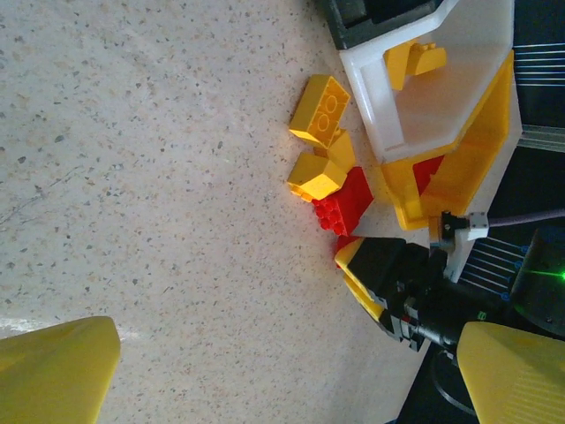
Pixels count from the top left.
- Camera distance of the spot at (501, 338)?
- Around 3.0 in.
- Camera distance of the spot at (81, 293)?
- Around 7.8 in.
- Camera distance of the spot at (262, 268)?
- Around 11.8 in.
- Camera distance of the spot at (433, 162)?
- Around 16.8 in.
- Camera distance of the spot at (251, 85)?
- Around 9.4 in.
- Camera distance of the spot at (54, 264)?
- Around 7.2 in.
